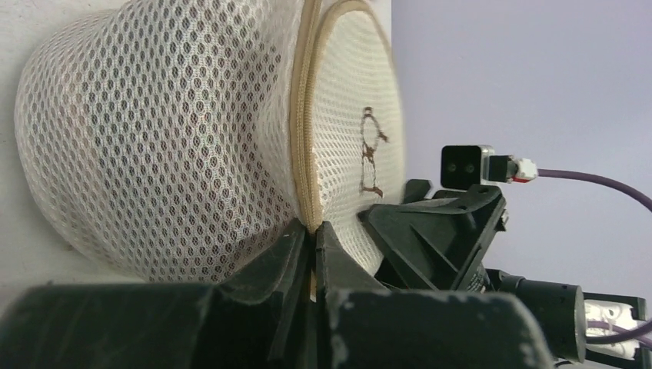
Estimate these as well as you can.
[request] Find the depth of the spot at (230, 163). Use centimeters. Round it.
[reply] 14 cm
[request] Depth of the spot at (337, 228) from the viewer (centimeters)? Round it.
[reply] 17 cm
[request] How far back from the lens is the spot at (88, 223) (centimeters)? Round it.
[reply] 16 cm
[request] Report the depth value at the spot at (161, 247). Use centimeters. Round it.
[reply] 15 cm
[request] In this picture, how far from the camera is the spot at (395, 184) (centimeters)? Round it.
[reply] 23 cm
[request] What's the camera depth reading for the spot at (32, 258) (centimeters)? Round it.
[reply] 16 cm
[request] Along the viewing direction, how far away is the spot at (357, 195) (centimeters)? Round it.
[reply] 19 cm
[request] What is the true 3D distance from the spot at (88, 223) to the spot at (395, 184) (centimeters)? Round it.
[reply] 18 cm
